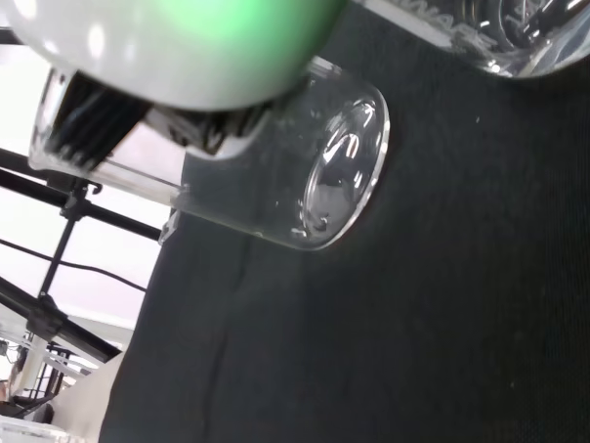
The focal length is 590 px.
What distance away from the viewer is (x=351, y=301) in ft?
0.568

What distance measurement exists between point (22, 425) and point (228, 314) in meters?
0.412

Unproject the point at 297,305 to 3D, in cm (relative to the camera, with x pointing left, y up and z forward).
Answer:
(-0.1, -2.9, 20.7)

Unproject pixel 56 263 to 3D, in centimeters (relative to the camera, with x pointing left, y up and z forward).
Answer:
(25.5, -4.5, 64.4)

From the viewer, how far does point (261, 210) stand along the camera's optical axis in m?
0.205

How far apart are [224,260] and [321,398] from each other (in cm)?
14.9

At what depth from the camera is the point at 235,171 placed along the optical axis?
0.203 m

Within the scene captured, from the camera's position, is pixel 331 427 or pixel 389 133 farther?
pixel 389 133

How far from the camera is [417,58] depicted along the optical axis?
0.185 metres

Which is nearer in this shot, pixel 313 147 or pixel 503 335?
pixel 503 335

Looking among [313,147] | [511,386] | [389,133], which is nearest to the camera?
[511,386]

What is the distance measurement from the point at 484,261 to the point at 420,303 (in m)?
0.022

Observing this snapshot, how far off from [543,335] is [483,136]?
0.053 meters

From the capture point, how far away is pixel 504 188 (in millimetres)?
128

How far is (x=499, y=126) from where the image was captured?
0.448ft

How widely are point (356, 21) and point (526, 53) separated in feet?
0.414

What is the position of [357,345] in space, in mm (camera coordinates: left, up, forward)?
(-17, -34, 162)

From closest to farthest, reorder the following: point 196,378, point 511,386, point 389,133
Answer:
1. point 511,386
2. point 389,133
3. point 196,378

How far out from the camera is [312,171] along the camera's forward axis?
0.724 ft

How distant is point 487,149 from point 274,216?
8.7 centimetres

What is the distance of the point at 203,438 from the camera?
249 mm

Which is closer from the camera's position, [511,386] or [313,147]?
[511,386]

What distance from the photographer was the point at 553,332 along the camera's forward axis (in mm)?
105
